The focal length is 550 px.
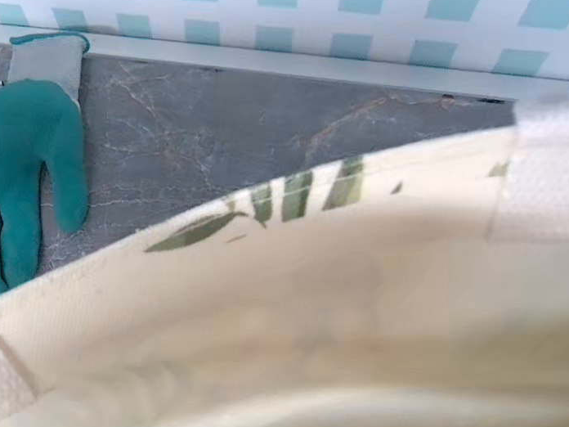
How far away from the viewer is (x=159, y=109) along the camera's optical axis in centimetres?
42.4

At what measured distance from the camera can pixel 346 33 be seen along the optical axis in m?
0.458

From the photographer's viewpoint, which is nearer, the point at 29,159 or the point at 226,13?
the point at 29,159

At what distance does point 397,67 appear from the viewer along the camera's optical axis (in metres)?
0.468

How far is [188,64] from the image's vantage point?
0.446 meters

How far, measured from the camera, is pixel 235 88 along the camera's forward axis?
0.437 m

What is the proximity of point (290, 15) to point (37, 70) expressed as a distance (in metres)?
0.207

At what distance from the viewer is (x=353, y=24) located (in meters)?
0.451

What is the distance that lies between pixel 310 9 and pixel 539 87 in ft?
0.582

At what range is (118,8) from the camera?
0.456 meters

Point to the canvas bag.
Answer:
[311,354]

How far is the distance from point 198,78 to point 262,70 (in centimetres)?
5.2

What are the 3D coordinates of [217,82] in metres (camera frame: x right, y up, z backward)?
(-0.057, 0.097, -0.439)

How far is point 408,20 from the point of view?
17.46 inches

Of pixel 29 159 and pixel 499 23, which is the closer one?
pixel 29 159

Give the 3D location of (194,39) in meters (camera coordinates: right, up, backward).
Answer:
(-0.081, 0.141, -0.479)

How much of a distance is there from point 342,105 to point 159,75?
0.472 ft
